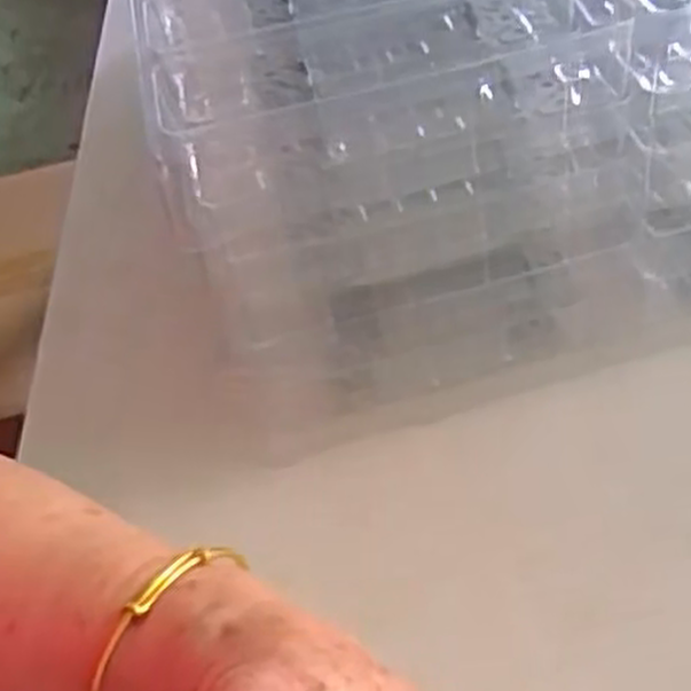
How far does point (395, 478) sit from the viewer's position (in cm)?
37.5

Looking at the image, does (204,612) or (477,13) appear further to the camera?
(477,13)

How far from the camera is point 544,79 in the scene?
12.58 inches

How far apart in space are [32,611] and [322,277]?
0.150 meters

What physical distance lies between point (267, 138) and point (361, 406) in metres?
0.122

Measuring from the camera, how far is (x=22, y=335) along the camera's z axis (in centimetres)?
87.8

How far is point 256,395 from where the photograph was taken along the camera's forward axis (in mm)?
396

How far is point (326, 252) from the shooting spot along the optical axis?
0.351 meters

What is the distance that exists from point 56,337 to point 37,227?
56.1 cm

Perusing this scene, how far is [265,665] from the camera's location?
0.240 m

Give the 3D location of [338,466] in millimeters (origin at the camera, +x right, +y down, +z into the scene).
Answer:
(-1, 50, 385)

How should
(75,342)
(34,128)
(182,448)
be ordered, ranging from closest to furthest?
(182,448) → (75,342) → (34,128)

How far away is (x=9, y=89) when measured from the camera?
2.014m

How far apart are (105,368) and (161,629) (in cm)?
19.1

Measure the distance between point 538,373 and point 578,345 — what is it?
0.071 feet

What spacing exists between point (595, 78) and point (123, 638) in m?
0.247

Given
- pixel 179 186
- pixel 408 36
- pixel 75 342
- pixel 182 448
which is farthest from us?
pixel 75 342

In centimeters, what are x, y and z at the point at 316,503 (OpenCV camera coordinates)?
(-1.0, 6.4, 37.9)

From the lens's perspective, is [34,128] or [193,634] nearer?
[193,634]

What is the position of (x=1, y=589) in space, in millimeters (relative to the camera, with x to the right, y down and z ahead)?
(-104, 74, 303)

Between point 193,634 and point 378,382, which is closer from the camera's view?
point 193,634

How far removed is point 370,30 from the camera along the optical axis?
1.211ft

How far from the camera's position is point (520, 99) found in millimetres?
316
